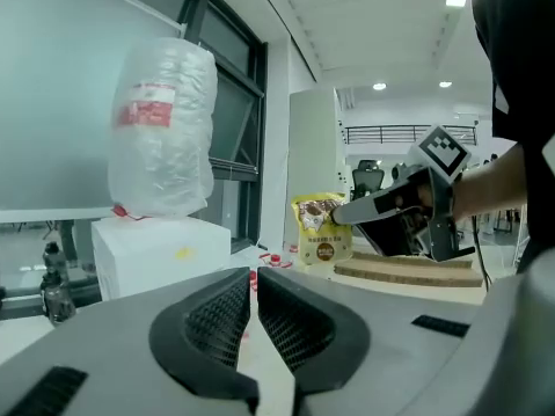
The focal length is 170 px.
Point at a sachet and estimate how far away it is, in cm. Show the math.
Location: (320, 230)
Opposite edges: (317, 193), (327, 261)
Span in pixels = √((327 - 317)² + (261 - 193)²) = 69 px
Actual span ≈ 9.0 cm
Distance = focal length · actual span / span in pixels = 170 · 9.0 / 69 = 22.2 cm
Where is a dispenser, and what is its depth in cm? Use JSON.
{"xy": [156, 257], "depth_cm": 30.2}
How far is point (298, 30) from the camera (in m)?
1.747
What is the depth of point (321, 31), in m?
1.802
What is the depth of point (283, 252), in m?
1.477
